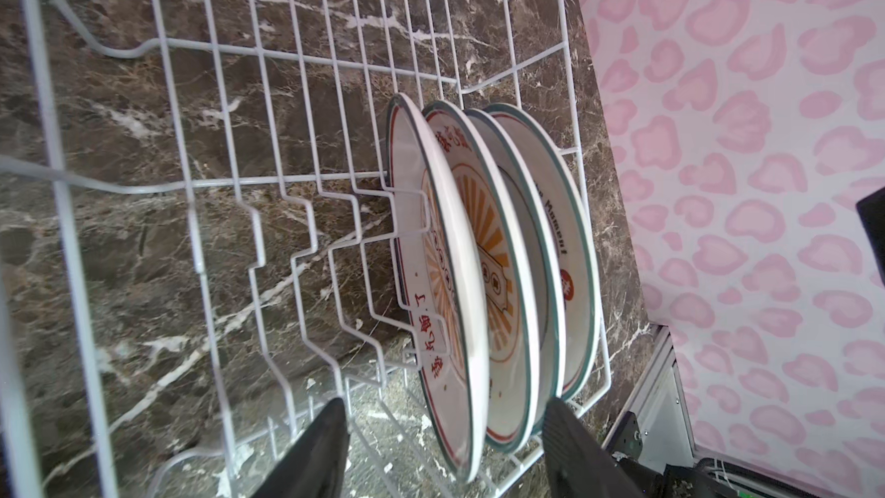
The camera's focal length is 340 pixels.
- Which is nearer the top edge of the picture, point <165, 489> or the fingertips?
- The fingertips are closer to the top edge than point <165, 489>.
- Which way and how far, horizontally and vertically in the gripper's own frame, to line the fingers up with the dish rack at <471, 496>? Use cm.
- Aligning the claw with the dish rack at <471, 496> in the end effector's frame takes 2.6 cm right and 29.7 cm down.
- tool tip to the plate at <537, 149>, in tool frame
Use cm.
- Go 4.8 cm right, 4.2 cm up and 10.9 cm forward.
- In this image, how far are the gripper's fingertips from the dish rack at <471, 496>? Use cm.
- 32.4 cm away.
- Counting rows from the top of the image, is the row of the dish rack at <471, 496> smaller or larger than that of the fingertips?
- The row number is larger for the dish rack at <471, 496>.
